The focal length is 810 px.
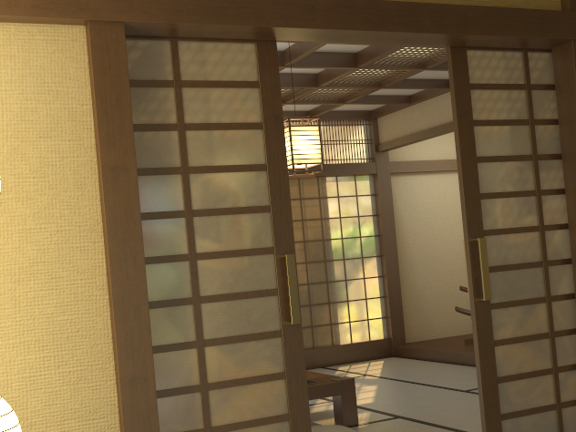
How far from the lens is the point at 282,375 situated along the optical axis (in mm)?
3452

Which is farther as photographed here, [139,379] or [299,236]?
[299,236]

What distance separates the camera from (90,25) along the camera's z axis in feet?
9.97

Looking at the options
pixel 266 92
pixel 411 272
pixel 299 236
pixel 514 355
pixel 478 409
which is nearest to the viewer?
pixel 266 92

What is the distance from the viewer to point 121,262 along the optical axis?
9.86 ft

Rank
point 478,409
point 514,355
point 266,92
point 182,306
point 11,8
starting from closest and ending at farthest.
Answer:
point 11,8 → point 182,306 → point 266,92 → point 514,355 → point 478,409

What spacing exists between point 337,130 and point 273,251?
6457 mm

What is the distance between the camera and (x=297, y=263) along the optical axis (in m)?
9.40

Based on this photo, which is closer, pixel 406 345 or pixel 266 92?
pixel 266 92

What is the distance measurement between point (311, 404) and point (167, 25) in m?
4.54

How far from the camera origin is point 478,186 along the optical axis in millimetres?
4006

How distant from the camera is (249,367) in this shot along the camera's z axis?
11.1 ft

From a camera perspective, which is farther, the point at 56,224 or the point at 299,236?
the point at 299,236

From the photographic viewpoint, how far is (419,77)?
27.2 feet

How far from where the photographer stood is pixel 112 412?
9.80 ft

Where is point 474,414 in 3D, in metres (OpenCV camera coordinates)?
(1.38, 1.48, 6.04)

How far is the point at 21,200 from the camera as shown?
9.55ft

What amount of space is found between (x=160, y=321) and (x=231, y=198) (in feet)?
1.97

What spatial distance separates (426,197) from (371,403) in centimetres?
405

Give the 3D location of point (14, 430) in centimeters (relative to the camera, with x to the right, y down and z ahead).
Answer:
(-73, 58, 211)

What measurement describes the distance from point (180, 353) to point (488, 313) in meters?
1.58

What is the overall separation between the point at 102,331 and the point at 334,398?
3.32 meters

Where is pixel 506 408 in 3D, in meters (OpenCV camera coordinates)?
(1.06, 0.94, 3.98)
